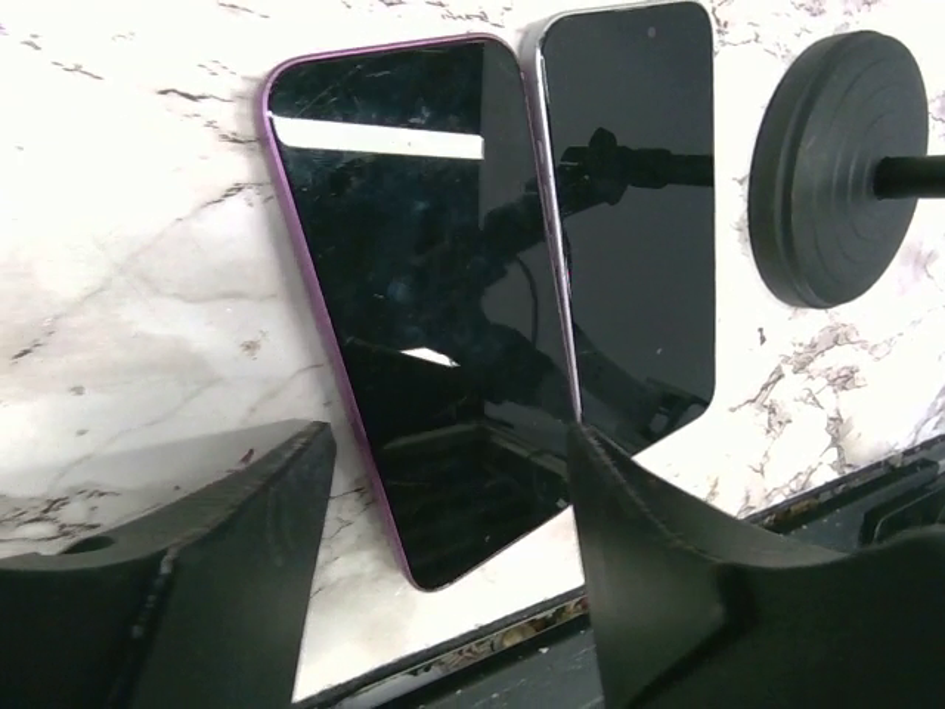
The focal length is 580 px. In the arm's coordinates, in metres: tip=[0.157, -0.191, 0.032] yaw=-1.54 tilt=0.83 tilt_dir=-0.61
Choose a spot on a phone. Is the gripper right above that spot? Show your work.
Phone: pixel (399, 146)
Where the gripper would land: (427, 420)
Offset right in the picture ≈ -0.007 m
Offset up in the picture ≈ 0.071 m
Picture right, in the arm's axes = (cos(yaw), sin(yaw)) = (cos(-1.54), sin(-1.54)) = (0.031, -1.000)
Picture up, in the arm's axes = (-sin(yaw), cos(yaw)) = (1.000, 0.031)
Move = offset right × picture right + offset up × picture up = -0.007 × (0.031, -1.000) + 0.071 × (1.000, 0.031) = (0.071, 0.009) m
New position = tip + move = (0.157, -0.191) + (0.071, 0.009) = (0.228, -0.182) m
Distance to move = √(0.071² + 0.009²) = 0.072 m
Lined up (within 0.02 m)? 0.072 ≥ 0.02, so no
